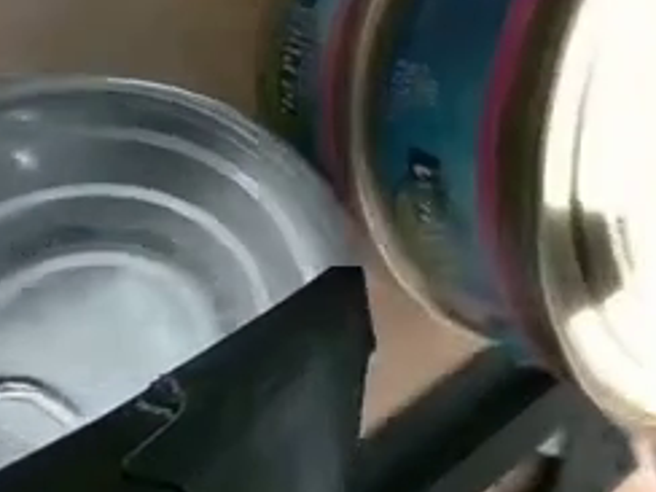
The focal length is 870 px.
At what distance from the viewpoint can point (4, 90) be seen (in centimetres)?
12.2

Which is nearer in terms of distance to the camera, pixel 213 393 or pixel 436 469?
pixel 213 393

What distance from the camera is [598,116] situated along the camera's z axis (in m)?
0.101

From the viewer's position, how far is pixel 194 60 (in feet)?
0.530

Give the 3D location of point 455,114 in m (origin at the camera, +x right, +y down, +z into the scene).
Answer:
(0.017, -0.017, 0.113)

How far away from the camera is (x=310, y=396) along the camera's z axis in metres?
0.085

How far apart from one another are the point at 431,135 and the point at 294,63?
0.135ft

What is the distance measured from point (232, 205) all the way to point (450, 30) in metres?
0.044

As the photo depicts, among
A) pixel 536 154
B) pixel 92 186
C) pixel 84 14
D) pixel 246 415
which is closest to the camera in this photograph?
pixel 246 415

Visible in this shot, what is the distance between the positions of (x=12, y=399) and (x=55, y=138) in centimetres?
3.5

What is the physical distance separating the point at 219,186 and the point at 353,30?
31 mm

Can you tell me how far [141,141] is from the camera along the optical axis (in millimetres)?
131

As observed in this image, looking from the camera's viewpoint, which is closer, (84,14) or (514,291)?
(514,291)

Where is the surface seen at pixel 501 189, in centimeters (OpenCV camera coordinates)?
(2.1, -0.7, 10.6)

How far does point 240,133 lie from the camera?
136 millimetres

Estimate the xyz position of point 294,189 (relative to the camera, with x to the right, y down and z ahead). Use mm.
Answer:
(-5, -9, 143)

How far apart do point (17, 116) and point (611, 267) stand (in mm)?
80

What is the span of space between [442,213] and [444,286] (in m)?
0.014

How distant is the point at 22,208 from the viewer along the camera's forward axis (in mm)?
125

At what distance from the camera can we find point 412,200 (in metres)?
0.126

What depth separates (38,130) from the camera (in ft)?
0.409

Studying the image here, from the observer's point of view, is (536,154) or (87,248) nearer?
(536,154)

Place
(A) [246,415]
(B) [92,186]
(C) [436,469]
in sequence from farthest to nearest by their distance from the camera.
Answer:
(C) [436,469]
(B) [92,186]
(A) [246,415]
